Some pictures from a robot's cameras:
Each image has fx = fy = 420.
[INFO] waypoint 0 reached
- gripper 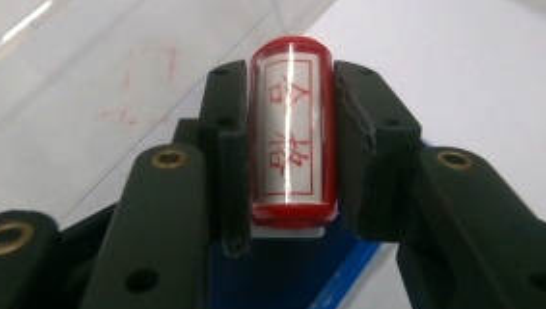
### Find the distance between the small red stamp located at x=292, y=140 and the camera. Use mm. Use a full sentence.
Measured from the camera, the small red stamp located at x=292, y=140 is 103 millimetres away.

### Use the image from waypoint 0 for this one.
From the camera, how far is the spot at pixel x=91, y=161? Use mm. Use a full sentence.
Along the camera's viewing axis, the spot at pixel x=91, y=161 is 194 millimetres out.

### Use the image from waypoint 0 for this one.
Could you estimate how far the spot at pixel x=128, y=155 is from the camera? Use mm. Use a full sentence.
Measured from the camera, the spot at pixel x=128, y=155 is 196 millimetres away.

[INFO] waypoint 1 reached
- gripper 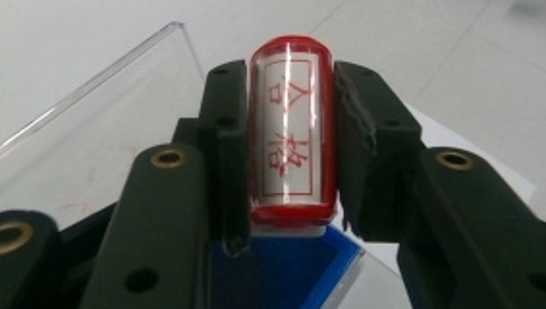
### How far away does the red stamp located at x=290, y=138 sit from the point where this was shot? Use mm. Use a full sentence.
From the viewpoint of this photo, the red stamp located at x=290, y=138 is 103 millimetres away.

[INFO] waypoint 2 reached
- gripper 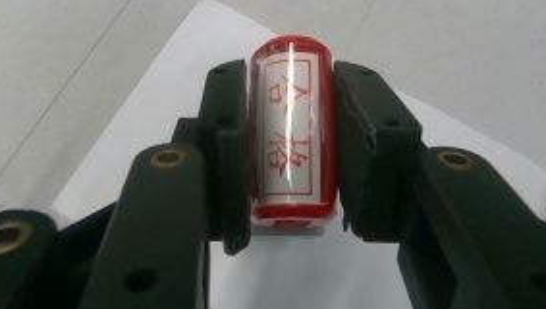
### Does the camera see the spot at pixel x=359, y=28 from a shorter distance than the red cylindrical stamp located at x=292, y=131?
No

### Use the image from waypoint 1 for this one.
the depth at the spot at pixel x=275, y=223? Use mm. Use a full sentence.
In camera coordinates, the spot at pixel x=275, y=223 has a depth of 104 millimetres.

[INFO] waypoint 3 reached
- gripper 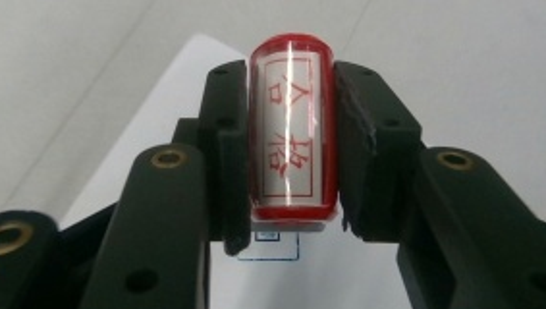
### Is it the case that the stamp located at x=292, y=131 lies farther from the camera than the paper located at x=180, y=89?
No

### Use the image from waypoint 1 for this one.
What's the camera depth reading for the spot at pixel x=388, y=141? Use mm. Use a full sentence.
The camera depth at the spot at pixel x=388, y=141 is 83 millimetres.

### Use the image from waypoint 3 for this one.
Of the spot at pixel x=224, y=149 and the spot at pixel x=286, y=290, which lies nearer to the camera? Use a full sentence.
When the spot at pixel x=224, y=149 and the spot at pixel x=286, y=290 are compared by distance to the camera, the closer is the spot at pixel x=224, y=149.

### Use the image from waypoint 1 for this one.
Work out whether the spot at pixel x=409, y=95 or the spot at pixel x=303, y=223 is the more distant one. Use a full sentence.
Seen from the camera, of the spot at pixel x=409, y=95 and the spot at pixel x=303, y=223 the further one is the spot at pixel x=409, y=95.

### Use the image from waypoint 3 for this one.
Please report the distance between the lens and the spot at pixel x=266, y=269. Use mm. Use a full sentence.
Looking through the camera, the spot at pixel x=266, y=269 is about 160 millimetres away.

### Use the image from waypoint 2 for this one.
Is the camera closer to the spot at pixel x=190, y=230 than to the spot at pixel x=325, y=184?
Yes

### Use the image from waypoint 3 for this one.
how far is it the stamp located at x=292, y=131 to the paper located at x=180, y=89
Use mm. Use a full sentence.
The Euclidean distance from the stamp located at x=292, y=131 to the paper located at x=180, y=89 measures 93 millimetres.

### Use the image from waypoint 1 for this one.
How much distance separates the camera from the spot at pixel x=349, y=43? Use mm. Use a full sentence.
From the lens, the spot at pixel x=349, y=43 is about 311 millimetres away.

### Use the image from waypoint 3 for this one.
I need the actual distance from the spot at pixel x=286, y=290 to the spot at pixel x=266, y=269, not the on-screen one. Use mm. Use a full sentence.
Between the spot at pixel x=286, y=290 and the spot at pixel x=266, y=269, the distance is 10 millimetres.

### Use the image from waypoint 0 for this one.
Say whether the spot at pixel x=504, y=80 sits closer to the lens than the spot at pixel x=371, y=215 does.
No

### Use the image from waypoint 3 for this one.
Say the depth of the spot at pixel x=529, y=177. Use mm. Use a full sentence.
The picture puts the spot at pixel x=529, y=177 at a depth of 176 millimetres.

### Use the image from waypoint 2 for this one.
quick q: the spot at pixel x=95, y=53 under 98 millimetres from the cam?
No

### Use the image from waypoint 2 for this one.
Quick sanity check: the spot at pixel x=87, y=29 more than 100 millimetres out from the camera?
Yes

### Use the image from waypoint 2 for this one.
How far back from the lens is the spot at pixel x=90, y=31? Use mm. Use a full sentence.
The distance from the camera to the spot at pixel x=90, y=31 is 168 millimetres.

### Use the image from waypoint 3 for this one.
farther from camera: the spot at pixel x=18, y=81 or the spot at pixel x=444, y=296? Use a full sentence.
Between the spot at pixel x=18, y=81 and the spot at pixel x=444, y=296, the greater distance from the camera belongs to the spot at pixel x=18, y=81.

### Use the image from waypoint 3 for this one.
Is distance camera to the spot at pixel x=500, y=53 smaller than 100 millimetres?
No

